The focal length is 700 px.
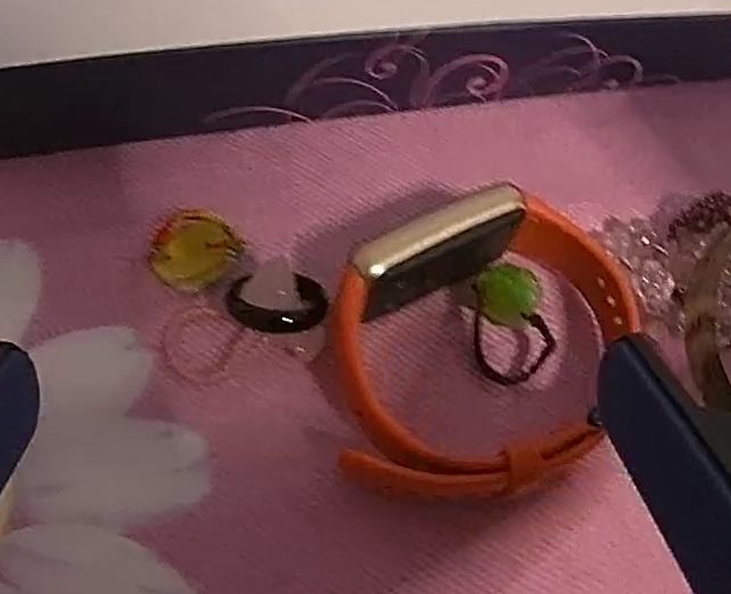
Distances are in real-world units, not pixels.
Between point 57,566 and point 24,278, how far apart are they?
6.8 cm

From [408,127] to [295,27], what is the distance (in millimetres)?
50

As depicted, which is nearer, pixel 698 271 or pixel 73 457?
pixel 73 457

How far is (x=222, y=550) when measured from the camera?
129mm

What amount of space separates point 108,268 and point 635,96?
16.3 cm

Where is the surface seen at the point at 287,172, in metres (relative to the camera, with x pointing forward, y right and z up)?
(0.174, -0.020, 0.031)

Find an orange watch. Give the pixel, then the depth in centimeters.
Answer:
(428,263), 14.5 centimeters

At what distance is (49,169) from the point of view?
167mm

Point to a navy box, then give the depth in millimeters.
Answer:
[389,87], 177 millimeters

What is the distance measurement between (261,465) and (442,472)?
0.036m

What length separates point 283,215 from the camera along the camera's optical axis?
0.168m

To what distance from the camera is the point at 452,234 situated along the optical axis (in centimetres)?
14.4

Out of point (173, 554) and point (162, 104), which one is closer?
point (173, 554)

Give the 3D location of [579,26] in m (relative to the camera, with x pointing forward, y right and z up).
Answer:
(0.173, 0.059, 0.071)

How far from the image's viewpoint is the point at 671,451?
8.9cm

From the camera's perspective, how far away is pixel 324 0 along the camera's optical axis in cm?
20.7

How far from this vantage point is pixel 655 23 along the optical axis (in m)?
0.178

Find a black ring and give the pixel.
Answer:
[275,303]

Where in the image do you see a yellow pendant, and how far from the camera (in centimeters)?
(193,251), 15.2 centimeters

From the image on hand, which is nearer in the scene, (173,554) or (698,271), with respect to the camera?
(173,554)

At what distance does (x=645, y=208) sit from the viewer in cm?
18.1
